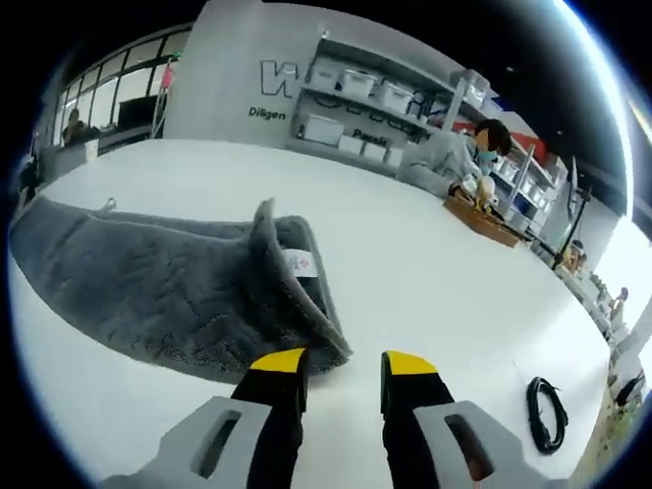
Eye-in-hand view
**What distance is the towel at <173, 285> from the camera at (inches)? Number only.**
5.5

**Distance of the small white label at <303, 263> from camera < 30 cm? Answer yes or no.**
Yes.

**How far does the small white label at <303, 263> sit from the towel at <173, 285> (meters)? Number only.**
0.115

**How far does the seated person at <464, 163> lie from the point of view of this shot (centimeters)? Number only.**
93.0

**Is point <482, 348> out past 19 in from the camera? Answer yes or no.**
No.

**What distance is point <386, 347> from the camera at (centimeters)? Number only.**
17.6

